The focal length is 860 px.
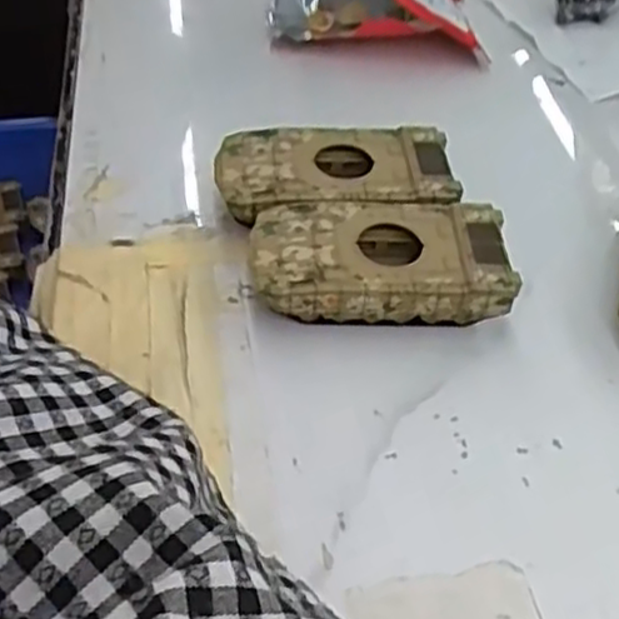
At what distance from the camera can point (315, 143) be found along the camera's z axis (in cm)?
36.6

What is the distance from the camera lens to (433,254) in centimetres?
32.2

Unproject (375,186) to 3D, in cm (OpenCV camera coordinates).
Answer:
(2.7, -5.0, 34.8)

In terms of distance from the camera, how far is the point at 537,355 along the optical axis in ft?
1.053

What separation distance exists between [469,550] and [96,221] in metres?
0.202

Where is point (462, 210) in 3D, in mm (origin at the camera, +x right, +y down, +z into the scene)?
(61, -39, 338)

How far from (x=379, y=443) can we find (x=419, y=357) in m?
0.043

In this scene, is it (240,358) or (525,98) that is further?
(525,98)

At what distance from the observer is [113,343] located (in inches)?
12.26

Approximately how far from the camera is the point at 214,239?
353mm

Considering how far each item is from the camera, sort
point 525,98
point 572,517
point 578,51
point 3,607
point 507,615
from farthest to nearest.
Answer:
point 578,51 → point 525,98 → point 572,517 → point 507,615 → point 3,607

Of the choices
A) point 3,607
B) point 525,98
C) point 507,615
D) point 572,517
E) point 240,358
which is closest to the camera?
point 3,607

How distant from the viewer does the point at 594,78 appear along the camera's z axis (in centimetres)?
47.0

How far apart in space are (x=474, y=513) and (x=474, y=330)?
0.078 meters

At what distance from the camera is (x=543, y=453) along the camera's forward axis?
29.2 centimetres

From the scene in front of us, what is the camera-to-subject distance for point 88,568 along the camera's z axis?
16.9cm

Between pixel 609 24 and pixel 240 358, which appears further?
pixel 609 24

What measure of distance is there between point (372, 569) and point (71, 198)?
20.3 cm

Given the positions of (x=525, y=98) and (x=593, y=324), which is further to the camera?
(x=525, y=98)

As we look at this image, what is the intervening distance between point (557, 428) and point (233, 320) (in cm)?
12.4

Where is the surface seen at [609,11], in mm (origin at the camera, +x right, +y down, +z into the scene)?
(177, -175, 498)

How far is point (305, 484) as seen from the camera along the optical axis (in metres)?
0.277

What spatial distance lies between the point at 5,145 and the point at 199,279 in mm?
383
